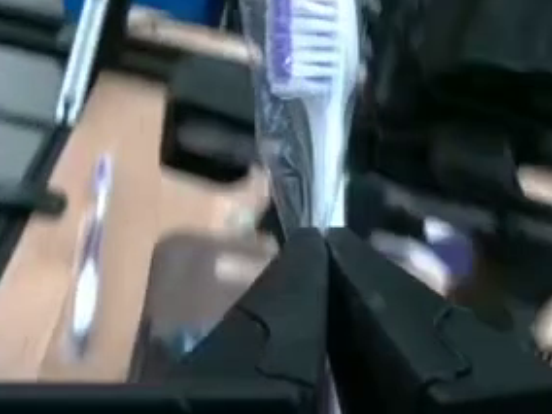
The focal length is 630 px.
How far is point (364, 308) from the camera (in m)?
0.076
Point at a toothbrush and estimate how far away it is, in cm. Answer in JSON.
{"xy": [313, 12], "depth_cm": 12.1}
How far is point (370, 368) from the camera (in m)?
0.075
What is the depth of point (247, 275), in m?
0.405
